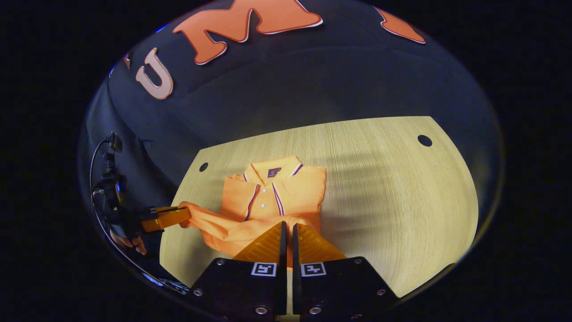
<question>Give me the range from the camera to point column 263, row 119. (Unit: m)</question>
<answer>The estimated depth of point column 263, row 119 from the camera is 0.480 meters.</answer>
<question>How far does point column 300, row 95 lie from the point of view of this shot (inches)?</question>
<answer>Point column 300, row 95 is at a depth of 14.5 inches.</answer>
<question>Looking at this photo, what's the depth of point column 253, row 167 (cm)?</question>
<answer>The camera is separated from point column 253, row 167 by 42.5 centimeters.</answer>
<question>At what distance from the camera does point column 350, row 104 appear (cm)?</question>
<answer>In this image, the depth of point column 350, row 104 is roughly 37.3 centimeters.</answer>
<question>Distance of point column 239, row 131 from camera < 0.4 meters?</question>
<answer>No</answer>
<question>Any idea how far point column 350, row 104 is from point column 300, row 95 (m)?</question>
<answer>As the crow flies, point column 350, row 104 to point column 300, row 95 is 0.156 meters.</answer>
